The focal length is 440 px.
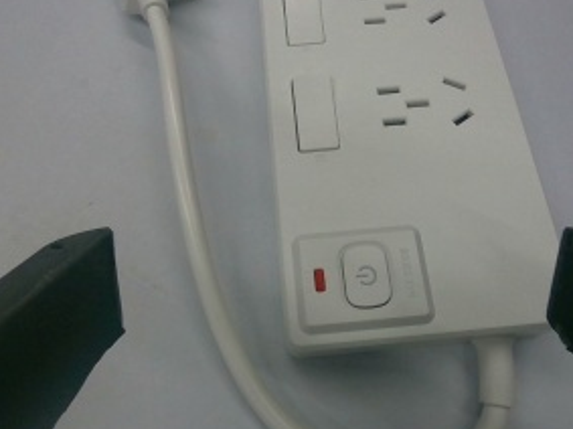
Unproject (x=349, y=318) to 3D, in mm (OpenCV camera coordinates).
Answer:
(18, 29, 124)

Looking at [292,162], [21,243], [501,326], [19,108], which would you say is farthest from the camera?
[19,108]

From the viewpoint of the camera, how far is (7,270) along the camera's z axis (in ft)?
0.53

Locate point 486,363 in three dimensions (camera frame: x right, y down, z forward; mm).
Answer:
(61, 45, 133)

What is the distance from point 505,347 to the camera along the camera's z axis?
0.13m

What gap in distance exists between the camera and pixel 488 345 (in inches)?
5.25

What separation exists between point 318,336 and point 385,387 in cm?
3.6

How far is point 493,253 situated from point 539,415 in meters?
0.06

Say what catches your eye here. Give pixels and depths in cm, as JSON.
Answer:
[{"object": "red light", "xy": [320, 278], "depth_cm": 12.9}, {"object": "power button", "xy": [367, 272], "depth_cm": 12.8}]

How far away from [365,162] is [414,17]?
0.07 metres

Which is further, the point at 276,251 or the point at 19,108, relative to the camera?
the point at 19,108

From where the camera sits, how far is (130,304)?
0.15 m

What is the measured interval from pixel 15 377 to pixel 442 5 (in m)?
0.17

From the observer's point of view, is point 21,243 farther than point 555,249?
Yes

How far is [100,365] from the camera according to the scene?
14.8cm

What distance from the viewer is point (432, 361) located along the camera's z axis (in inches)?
5.69

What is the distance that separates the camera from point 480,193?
5.43 inches

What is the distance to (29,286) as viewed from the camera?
0.223 ft
